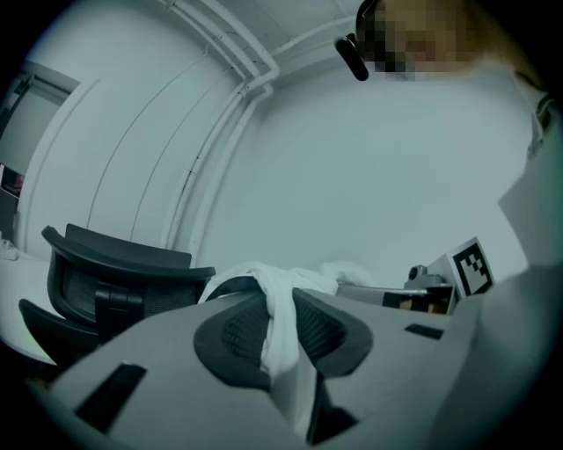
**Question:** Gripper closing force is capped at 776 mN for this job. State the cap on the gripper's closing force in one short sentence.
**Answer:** The gripper's closing force is capped at 776 mN.

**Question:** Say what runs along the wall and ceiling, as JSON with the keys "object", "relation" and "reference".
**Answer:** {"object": "white pipes", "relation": "on", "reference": "wall and ceiling"}

**Question:** depth check: the spot at pixel (352,136) vs the spot at pixel (303,144), which is farther
**Answer:** The spot at pixel (303,144)

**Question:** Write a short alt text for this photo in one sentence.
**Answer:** A fisheye view of a white room with a dark chair, a draped pale cloth and a person partly in view at the right.

**Question:** How far away does the spot at pixel (263,143) sit from the point where this was shot? (Unit: m)
**Answer:** 1.192 m

**Question:** Could you estimate how far the garment at (280,316) is from the camera? (Unit: m)
**Answer:** 0.089 m

**Question:** I want to know how far the spot at pixel (224,186) is from the camera. (Unit: m)
**Answer:** 1.098 m

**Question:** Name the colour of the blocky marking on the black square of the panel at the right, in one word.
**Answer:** White

